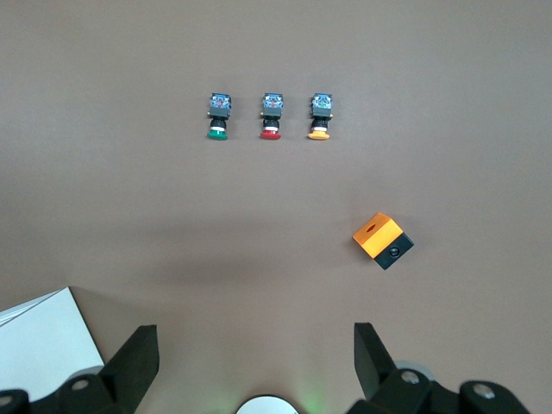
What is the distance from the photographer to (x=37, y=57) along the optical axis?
61.9cm

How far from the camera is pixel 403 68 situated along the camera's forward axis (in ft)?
2.041

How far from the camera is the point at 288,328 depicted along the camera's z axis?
27.50 inches

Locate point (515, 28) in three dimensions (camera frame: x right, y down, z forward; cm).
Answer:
(43.7, -33.2, 61.0)

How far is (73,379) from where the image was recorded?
0.104 meters

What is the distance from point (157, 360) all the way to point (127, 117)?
58.8 centimetres

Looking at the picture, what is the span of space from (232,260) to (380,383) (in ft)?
1.898

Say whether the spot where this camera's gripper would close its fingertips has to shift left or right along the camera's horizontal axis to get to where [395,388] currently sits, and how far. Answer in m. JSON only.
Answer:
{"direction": "right", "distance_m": 0.046}

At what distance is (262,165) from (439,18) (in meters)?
0.423

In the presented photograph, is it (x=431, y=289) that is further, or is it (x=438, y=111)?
(x=431, y=289)

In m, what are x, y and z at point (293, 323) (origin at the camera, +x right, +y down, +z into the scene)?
(0.033, 0.242, 0.697)

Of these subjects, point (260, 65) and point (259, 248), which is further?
point (259, 248)

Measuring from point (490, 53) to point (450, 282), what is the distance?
448 millimetres

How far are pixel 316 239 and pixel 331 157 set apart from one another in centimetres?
16.5

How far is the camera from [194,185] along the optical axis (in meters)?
0.654

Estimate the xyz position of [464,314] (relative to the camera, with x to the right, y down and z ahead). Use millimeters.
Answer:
(390, 222, 693)

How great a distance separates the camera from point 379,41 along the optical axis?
2.019 feet

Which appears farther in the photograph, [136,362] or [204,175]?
[204,175]

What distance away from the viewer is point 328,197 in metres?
0.658

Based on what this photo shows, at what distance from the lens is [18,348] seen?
1.718 feet

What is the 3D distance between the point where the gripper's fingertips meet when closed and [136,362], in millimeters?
57

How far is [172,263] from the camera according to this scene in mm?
677

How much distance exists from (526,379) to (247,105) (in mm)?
824

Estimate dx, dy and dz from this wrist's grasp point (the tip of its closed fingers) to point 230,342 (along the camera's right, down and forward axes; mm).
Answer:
(-89, 225, 540)

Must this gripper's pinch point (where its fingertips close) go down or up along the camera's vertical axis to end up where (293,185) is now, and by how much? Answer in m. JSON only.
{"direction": "up", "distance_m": 0.105}
